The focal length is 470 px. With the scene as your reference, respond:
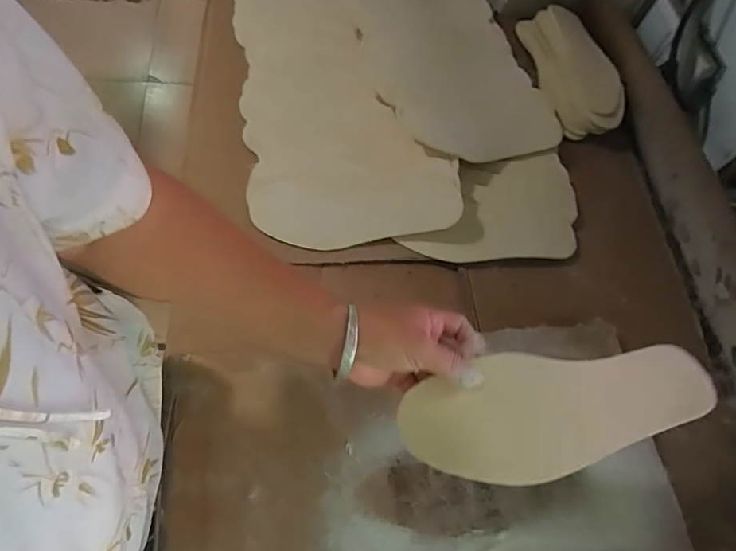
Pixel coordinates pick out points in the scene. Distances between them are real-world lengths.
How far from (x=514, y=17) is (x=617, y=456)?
843 mm

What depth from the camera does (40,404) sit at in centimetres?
21.0

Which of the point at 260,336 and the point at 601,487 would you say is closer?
the point at 260,336

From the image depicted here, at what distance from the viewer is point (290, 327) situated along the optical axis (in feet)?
1.21

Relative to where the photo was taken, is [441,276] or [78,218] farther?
[441,276]

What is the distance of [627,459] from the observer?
20.39 inches

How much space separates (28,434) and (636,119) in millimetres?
886

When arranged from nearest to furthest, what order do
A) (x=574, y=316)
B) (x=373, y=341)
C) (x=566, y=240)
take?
(x=373, y=341) < (x=574, y=316) < (x=566, y=240)

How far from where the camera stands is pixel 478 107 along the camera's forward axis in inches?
28.24

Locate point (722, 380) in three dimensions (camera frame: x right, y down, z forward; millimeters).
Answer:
(495, 146, 658)

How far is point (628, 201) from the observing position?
76.5 centimetres

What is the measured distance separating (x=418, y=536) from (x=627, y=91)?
74.2 centimetres

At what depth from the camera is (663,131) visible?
0.75m

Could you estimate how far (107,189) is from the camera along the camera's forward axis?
0.912 ft

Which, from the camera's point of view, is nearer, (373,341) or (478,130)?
(373,341)

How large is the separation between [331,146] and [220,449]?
0.42 meters

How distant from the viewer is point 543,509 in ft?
1.69

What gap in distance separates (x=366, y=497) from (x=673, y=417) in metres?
0.30

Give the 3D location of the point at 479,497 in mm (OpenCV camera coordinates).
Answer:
(122, 244, 515)

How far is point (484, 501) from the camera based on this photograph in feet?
1.68

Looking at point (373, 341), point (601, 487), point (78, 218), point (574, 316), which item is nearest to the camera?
point (78, 218)

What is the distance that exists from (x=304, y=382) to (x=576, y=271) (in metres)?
0.42

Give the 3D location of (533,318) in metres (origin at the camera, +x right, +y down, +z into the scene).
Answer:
(0.221, 0.058, 0.625)
